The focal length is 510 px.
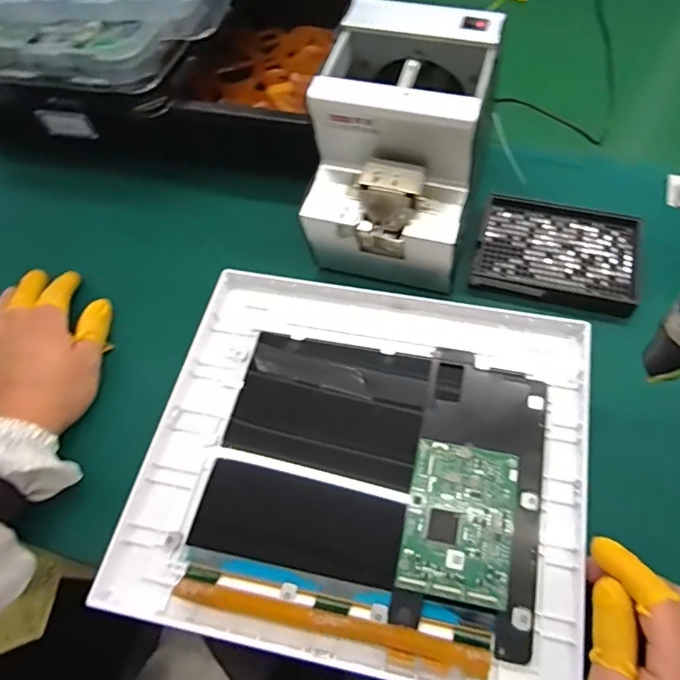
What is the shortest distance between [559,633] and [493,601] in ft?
0.141

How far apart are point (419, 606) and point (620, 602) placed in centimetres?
11.9

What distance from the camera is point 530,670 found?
311 mm

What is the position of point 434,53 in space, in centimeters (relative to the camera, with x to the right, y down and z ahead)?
(7.4, -22.4, 38.0)

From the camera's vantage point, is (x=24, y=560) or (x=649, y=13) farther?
(x=649, y=13)

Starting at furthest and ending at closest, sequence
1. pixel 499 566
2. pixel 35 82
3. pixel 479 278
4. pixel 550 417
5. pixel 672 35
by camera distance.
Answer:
pixel 672 35 → pixel 35 82 → pixel 479 278 → pixel 550 417 → pixel 499 566

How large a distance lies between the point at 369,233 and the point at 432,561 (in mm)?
232

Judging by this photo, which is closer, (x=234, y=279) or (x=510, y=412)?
(x=510, y=412)

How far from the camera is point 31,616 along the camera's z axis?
47.0 centimetres

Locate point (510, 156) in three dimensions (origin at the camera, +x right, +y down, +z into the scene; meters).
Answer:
(0.164, -0.177, 0.467)

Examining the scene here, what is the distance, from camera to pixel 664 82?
68.5cm

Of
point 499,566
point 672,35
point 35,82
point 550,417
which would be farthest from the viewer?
point 672,35

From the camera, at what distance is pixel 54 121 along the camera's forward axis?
1.767 ft

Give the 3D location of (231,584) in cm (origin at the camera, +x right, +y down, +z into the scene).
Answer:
(-6.8, 15.9, 35.9)

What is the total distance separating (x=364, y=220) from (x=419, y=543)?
0.230m

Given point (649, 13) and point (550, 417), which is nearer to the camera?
point (550, 417)

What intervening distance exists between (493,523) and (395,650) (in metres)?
0.094

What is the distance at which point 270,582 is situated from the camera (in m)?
0.359

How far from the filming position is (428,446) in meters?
0.365

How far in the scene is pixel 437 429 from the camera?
374 millimetres

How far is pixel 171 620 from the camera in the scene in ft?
1.150

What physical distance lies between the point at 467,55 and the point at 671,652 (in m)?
0.401

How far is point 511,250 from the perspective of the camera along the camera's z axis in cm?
43.2
